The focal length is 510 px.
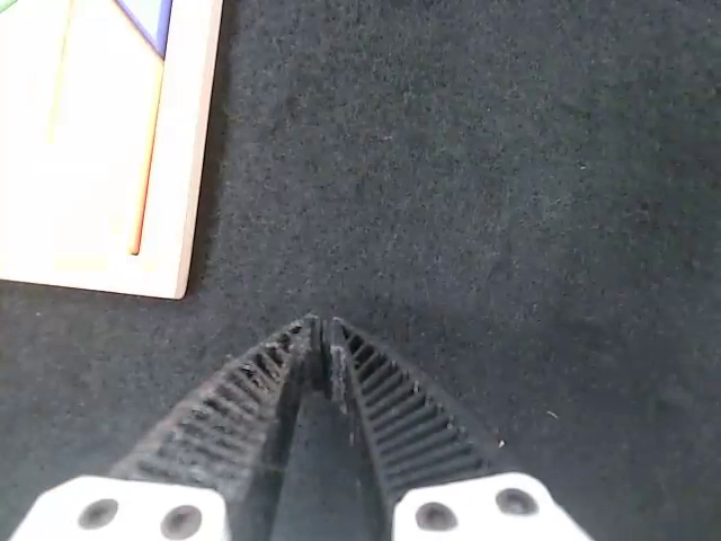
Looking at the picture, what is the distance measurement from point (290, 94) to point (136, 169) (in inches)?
1.86

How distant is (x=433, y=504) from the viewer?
2.93 inches

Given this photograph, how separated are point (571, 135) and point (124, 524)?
0.140m

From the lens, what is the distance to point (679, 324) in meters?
0.145

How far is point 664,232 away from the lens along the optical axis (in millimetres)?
145

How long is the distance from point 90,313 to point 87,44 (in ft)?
0.244

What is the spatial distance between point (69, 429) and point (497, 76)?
154 millimetres

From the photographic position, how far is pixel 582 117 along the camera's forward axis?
146 millimetres

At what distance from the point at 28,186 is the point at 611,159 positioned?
0.162 metres

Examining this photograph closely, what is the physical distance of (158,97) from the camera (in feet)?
0.464

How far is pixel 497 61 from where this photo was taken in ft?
0.481

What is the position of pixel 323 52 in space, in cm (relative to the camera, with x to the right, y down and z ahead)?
(-0.9, -6.0, 14.6)

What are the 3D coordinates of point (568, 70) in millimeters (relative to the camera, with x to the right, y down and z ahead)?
(61, -55, 146)

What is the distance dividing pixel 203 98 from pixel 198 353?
0.070m

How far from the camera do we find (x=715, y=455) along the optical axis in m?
0.141

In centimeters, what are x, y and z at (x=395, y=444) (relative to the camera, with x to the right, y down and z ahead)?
(0.7, 3.1, 8.9)

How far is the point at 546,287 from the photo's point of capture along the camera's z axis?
145mm

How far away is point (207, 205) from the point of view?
0.144m
